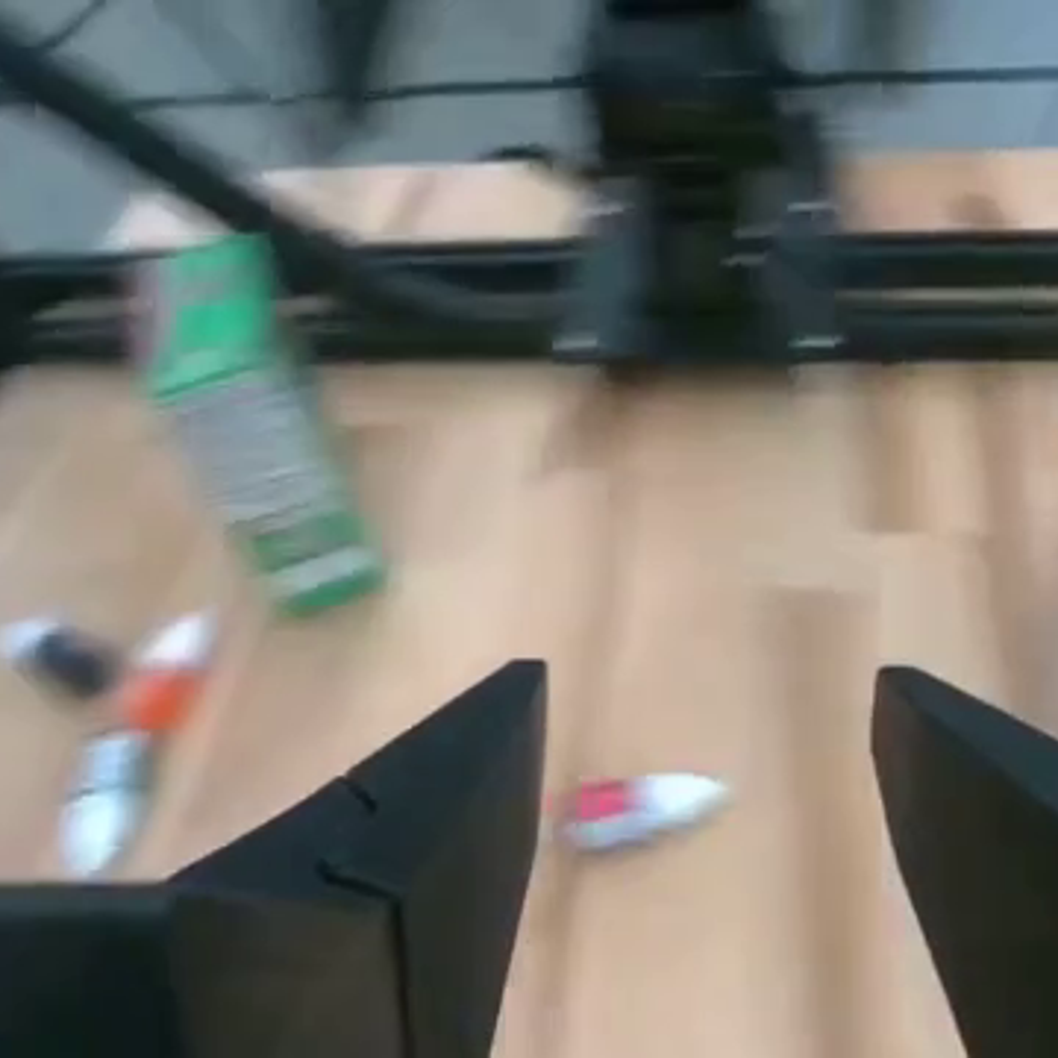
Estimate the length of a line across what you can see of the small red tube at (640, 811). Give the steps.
Physical size ≈ 5.1 cm
Edge pixels: (567, 820), (722, 803)
Size in pixels = sqrt((722 - 567)^2 + (820 - 803)^2) = 156 px
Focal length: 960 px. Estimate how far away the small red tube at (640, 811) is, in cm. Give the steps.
Depth = focal length * physical size / size in pixels = 960 * 5.1 / 156 = 31.4 cm
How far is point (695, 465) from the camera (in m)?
0.406
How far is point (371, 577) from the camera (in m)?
0.367
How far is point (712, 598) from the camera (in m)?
0.362
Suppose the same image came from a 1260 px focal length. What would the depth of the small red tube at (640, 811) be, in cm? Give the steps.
Depth = focal length * physical size / size in pixels = 1260 * 5.1 / 156 = 41.2 cm
